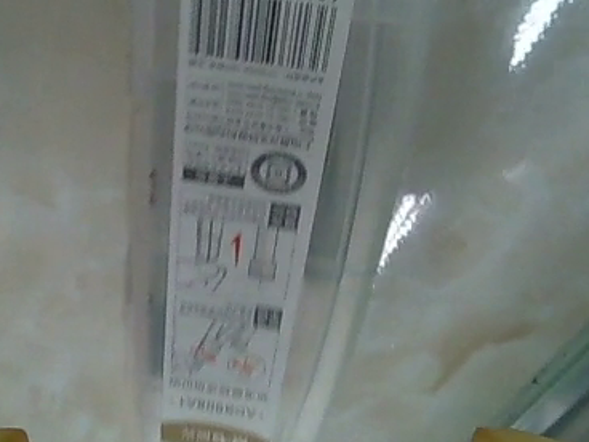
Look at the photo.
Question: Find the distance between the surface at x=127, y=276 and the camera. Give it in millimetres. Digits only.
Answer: 135

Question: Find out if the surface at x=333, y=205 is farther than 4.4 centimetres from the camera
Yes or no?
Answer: yes

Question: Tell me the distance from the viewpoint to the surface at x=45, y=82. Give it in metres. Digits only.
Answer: 0.113

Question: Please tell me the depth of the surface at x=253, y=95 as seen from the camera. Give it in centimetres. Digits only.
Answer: 9.3

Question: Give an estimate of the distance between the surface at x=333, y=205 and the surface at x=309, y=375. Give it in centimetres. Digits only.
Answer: 3.8

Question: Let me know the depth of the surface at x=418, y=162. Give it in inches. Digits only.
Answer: 4.7

